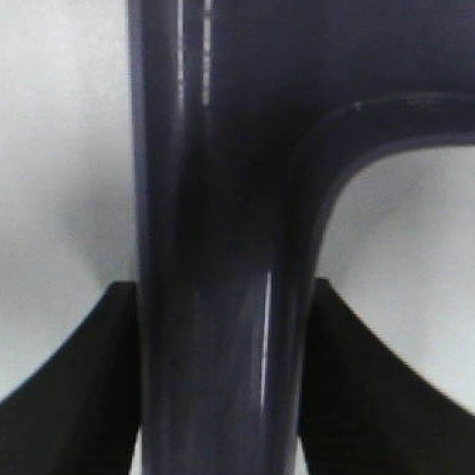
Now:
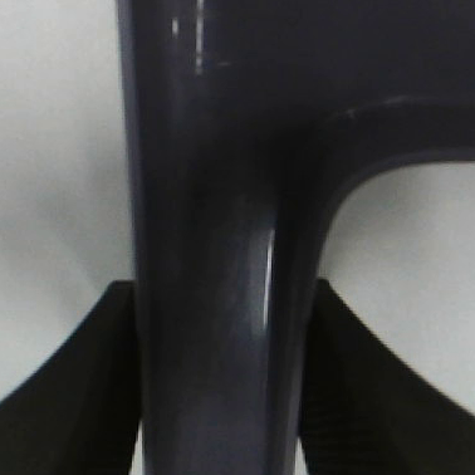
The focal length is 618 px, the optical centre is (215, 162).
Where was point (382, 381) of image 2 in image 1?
on the gripper
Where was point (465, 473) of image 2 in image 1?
on the gripper
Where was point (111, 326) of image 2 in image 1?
on the gripper
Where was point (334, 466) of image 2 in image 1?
on the gripper
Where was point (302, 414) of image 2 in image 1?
on the gripper
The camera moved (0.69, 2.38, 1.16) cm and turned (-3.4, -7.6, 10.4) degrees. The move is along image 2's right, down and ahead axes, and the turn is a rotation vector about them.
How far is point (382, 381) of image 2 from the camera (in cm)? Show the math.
Same point in image 1: it moves with the camera, so can't triangulate
Estimated depth ≈ 8.2 cm
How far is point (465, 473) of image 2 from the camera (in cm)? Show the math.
Same point in image 1: it moves with the camera, so can't triangulate
Estimated depth ≈ 6.2 cm
